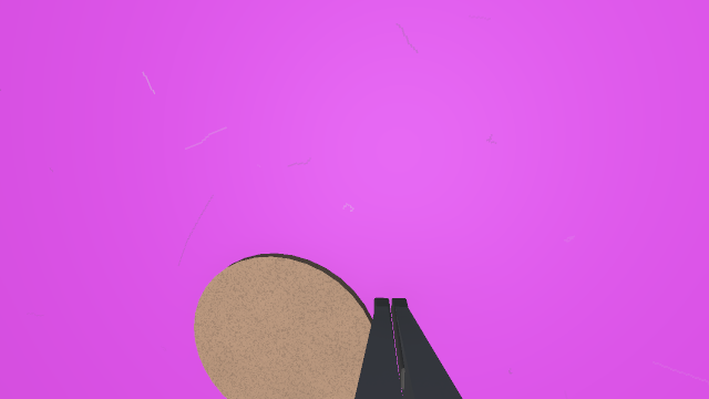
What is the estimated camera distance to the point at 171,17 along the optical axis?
0.130 metres

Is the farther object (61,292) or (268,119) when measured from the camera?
(61,292)

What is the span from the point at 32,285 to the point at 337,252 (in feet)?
0.562

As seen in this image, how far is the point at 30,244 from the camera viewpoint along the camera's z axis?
0.562ft

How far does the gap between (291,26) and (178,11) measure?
1.84 inches

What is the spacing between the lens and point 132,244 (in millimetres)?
158

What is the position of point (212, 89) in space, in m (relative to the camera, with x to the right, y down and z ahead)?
(-0.057, -0.044, 0.133)

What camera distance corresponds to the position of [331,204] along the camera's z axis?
5.27 inches

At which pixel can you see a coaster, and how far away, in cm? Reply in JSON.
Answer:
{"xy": [281, 330], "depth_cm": 14.7}

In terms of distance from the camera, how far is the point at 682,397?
0.123 m

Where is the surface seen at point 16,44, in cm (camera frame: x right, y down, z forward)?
(-15.0, -6.8, 14.7)

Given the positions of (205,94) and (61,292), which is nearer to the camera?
(205,94)

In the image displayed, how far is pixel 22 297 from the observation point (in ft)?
0.594

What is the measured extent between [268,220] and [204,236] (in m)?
0.033

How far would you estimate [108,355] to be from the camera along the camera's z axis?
0.178 m

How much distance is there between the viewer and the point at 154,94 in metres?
0.139

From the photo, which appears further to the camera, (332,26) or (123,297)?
(123,297)

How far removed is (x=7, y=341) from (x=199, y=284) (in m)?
0.140
